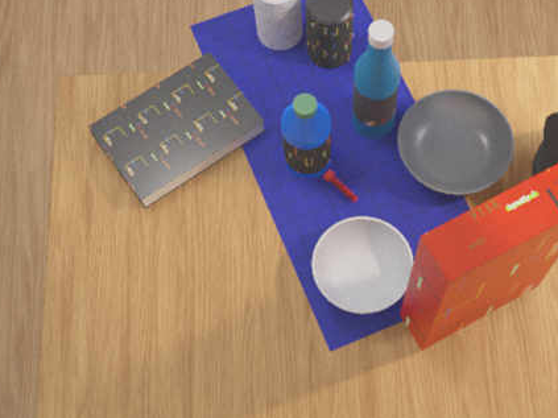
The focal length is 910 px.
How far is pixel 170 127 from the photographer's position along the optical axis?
128.2 centimetres

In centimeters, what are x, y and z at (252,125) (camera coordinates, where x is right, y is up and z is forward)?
(-3.6, 11.5, 127.7)

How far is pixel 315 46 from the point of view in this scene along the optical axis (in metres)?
1.29

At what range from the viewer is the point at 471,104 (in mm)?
1279

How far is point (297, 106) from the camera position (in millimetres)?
1141

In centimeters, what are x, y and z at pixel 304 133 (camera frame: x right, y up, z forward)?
(3.2, 9.6, 116.5)

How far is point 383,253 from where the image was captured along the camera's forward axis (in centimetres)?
122.0

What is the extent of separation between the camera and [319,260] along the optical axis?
47.31 inches

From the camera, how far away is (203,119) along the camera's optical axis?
1284 millimetres

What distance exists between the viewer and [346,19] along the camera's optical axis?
48.46 inches

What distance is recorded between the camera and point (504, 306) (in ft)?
3.91
